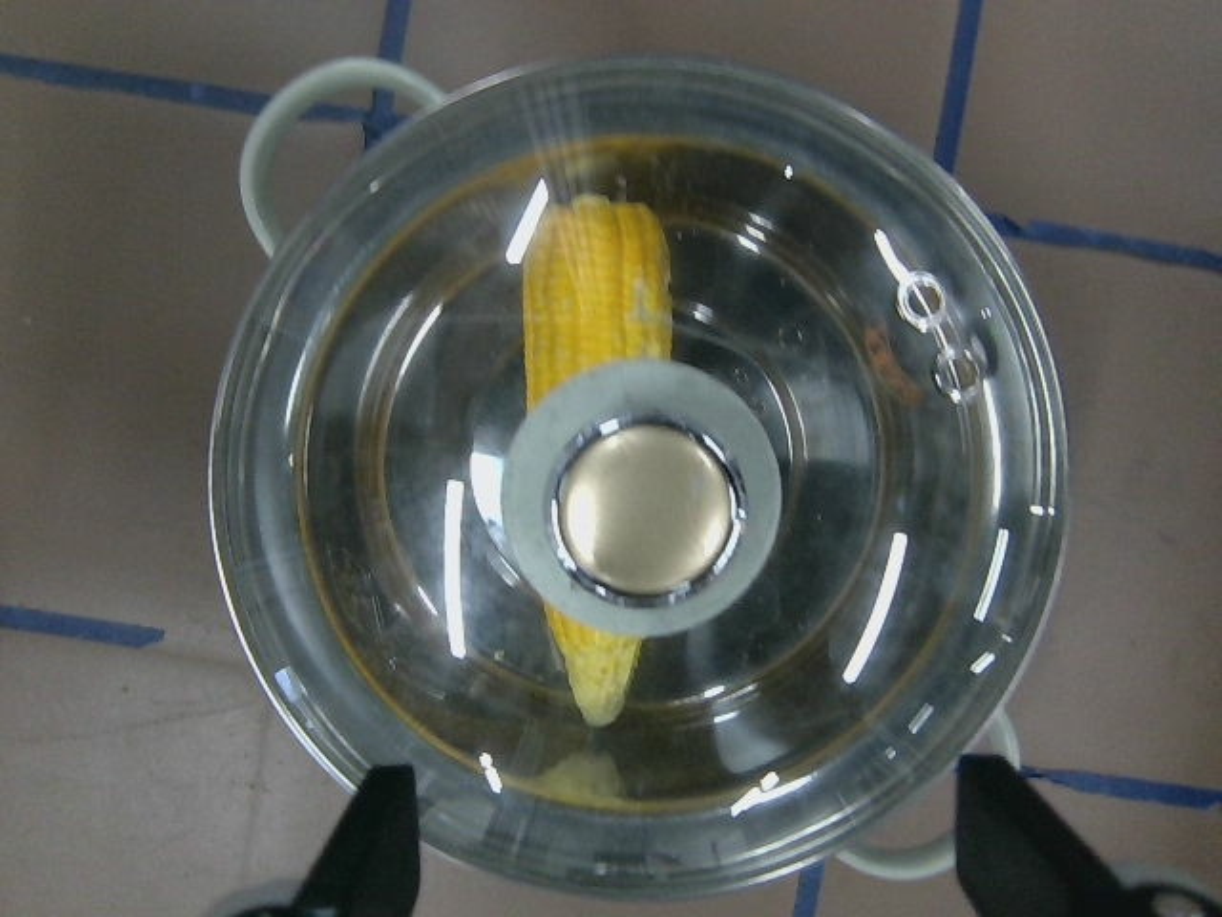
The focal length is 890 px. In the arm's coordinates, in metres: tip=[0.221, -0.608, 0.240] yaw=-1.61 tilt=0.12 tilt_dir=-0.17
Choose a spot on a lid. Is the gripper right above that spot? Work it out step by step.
Lid: at (898, 574)
Going straight down, the gripper lands at: (636, 595)
Error right in the picture ≈ 0.086 m
Error up in the picture ≈ 0.018 m
Picture right, in the arm's axes = (cos(yaw), sin(yaw)) = (cos(-1.61), sin(-1.61)) = (-0.039, -0.999)
Picture up, in the arm's axes = (-sin(yaw), cos(yaw)) = (0.999, -0.039)
Move = error right · picture right + error up · picture up = 0.086 · (-0.039, -0.999) + 0.018 · (0.999, -0.039) = (0.015, -0.087) m
Target = tip + move = (0.221, -0.608) + (0.015, -0.087) = (0.236, -0.695) m
Length of the move = √(0.015² + (-0.087)²) = 0.088 m
Lined up (within 0.02 m)? 0.088 ≥ 0.02, so no
